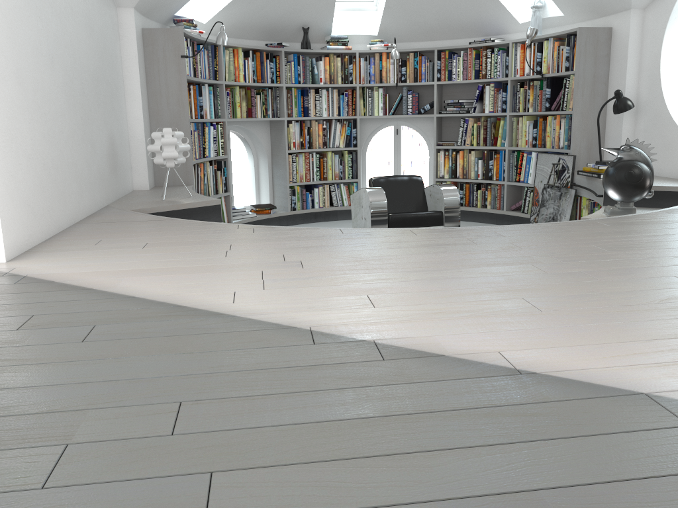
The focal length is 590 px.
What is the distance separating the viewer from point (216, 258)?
8.09ft

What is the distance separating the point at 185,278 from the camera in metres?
2.15

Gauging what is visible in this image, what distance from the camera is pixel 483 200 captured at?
697cm

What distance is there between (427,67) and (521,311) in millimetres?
5743

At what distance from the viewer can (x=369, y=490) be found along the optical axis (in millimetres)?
908

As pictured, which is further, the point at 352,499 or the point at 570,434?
the point at 570,434

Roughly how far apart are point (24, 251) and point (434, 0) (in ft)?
17.7

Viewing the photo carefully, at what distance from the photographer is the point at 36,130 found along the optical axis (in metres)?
2.89

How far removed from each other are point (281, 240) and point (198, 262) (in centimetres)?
50

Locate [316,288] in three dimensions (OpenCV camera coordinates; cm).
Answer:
(-8, 18, 199)

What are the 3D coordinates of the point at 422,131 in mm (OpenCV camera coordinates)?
(1083, -1360, 7588)

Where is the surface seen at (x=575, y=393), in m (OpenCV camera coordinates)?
(0.49, 0.32, 1.21)

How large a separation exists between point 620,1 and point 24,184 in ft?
16.7

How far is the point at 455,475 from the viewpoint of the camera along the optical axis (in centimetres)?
94

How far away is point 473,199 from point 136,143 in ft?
13.0

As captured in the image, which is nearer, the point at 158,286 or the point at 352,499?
the point at 352,499

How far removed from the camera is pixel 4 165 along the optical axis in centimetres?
250

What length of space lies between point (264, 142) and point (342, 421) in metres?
6.22

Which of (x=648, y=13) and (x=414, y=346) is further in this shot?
(x=648, y=13)

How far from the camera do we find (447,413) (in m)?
1.14

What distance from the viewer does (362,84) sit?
7.09 metres

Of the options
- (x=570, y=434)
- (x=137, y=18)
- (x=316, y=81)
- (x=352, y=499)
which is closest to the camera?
(x=352, y=499)

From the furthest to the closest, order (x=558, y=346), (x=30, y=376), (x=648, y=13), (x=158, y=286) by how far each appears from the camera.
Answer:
(x=648, y=13)
(x=158, y=286)
(x=558, y=346)
(x=30, y=376)
